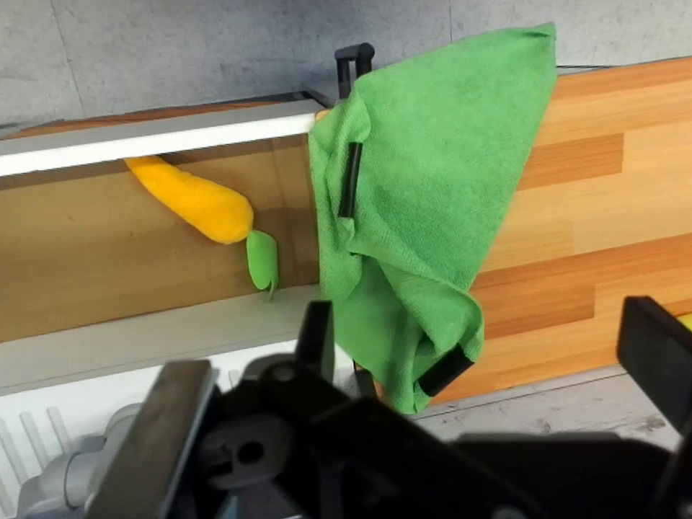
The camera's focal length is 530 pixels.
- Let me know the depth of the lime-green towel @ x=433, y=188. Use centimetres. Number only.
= 35.5
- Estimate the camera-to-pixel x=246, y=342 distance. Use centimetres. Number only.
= 41.8
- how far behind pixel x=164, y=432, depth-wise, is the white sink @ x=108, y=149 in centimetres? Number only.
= 27.2
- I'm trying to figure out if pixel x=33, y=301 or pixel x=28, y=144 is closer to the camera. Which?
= pixel x=28, y=144
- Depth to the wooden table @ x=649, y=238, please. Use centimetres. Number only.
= 40.4
